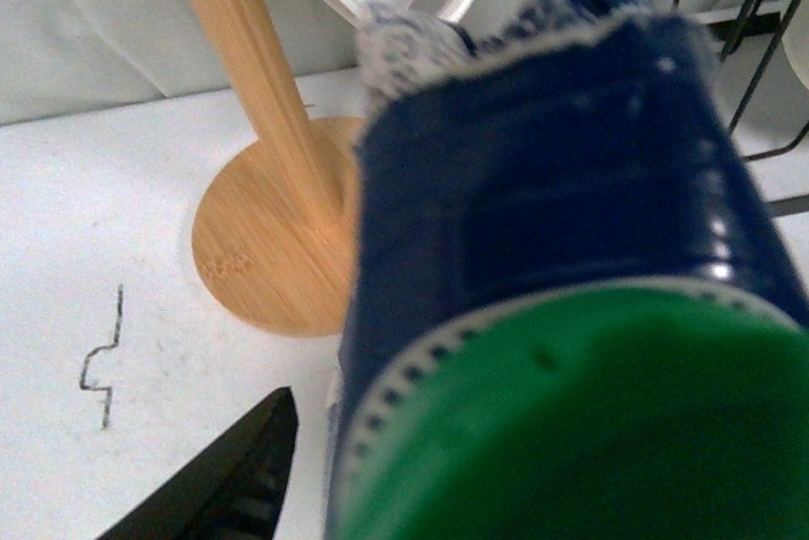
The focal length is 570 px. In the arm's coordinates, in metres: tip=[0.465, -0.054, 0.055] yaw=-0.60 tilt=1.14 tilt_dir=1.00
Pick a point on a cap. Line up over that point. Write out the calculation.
Cap: at (619, 466)
Where the gripper would land: (496, 394)
Offset right in the picture ≈ 0.015 m
Offset up in the picture ≈ -0.017 m
Picture right, in the arm's axes = (cos(yaw), sin(yaw)) = (cos(-0.60), sin(-0.60)) = (0.825, -0.565)
Picture up, in the arm's axes = (-sin(yaw), cos(yaw)) = (0.565, 0.825)
Move = offset right × picture right + offset up × picture up = 0.015 × (0.825, -0.565) + (-0.017) × (0.565, 0.825) = (0.003, -0.022) m
Goal = tip + move = (0.465, -0.054) + (0.003, -0.022) = (0.468, -0.076) m
Distance to move = √(0.003² + (-0.022)²) = 0.022 m
Lined up to begin with (within 0.02 m)? 0.022 ≥ 0.02, so no
